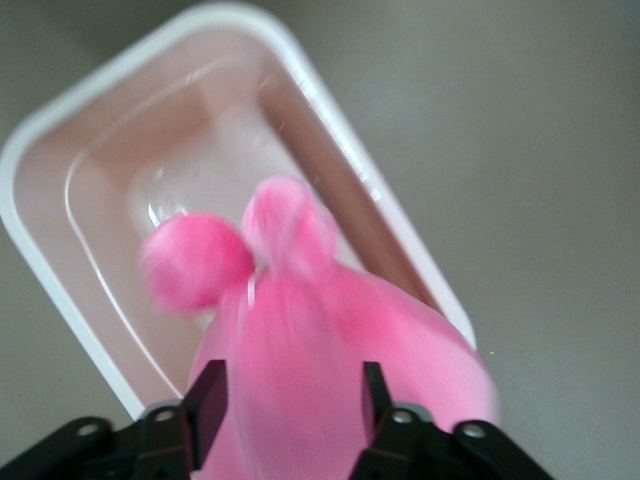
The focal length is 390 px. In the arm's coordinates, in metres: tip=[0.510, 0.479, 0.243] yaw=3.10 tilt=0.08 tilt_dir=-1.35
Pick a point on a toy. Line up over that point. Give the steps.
Toy: at (300, 331)
Where the gripper would land: (300, 364)
Offset right in the picture ≈ 0.000 m
Offset up in the picture ≈ 0.014 m
Picture right, in the arm's axes = (cos(yaw), sin(yaw)) = (cos(3.10), sin(3.10)) = (-0.999, 0.042)
Picture up, in the arm's axes = (-sin(yaw), cos(yaw)) = (-0.042, -0.999)
Move = offset right × picture right + offset up × picture up = 0.000 × (-0.999, 0.042) + 0.014 × (-0.042, -0.999) = (-0.001, -0.014) m
Goal = tip + move = (0.510, 0.479) + (-0.001, -0.014) = (0.509, 0.465) m
Length of the move = √((-0.001)² + (-0.014)²) = 0.014 m
Lined up already (within 0.02 m)? 0.014 < 0.02, so yes
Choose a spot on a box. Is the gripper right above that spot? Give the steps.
Box: at (110, 150)
Where the gripper would land: (300, 364)
Offset right in the picture ≈ -0.186 m
Offset up in the picture ≈ 0.138 m
Picture right, in the arm's axes = (cos(yaw), sin(yaw)) = (cos(3.10), sin(3.10)) = (-0.999, 0.042)
Picture up, in the arm's axes = (-sin(yaw), cos(yaw)) = (-0.042, -0.999)
Move = offset right × picture right + offset up × picture up = -0.186 × (-0.999, 0.042) + 0.138 × (-0.042, -0.999) = (0.180, -0.146) m
Goal = tip + move = (0.510, 0.479) + (0.180, -0.146) = (0.690, 0.333) m
Length of the move = √(0.180² + (-0.146)²) = 0.232 m
Lined up (within 0.02 m)? 0.232 ≥ 0.02, so no
